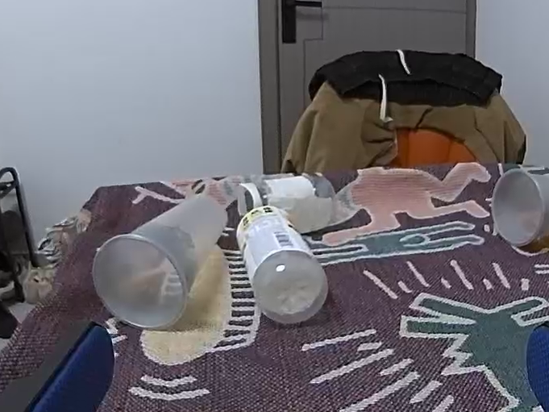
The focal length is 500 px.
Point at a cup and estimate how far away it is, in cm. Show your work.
Position in the image: (144, 271)
Opposite edges: (117, 235), (196, 274)
Apparent size = sqrt((196 - 117)^2 + (274 - 235)^2) = 88 px
True size: about 7.3 cm
Depth = focal length * true size / apparent size = 500 * 7.3 / 88 = 41.5 cm
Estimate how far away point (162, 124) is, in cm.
184.0
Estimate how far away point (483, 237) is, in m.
0.569
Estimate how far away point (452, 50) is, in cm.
196.9
